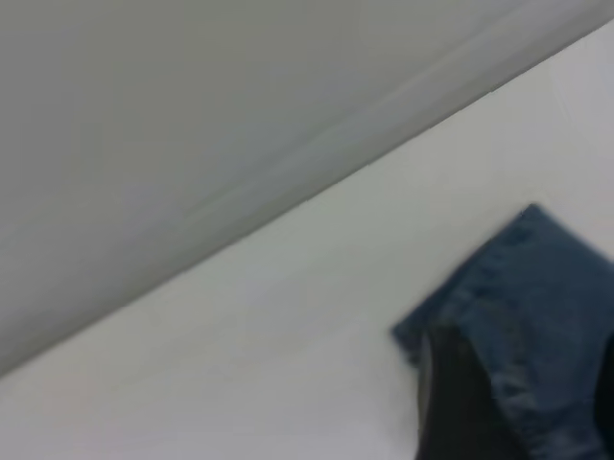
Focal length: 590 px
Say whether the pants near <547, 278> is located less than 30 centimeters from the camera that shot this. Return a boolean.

false

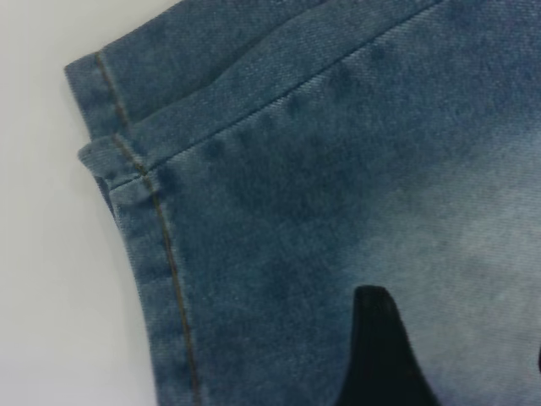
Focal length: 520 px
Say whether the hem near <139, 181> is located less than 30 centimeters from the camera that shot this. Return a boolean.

true

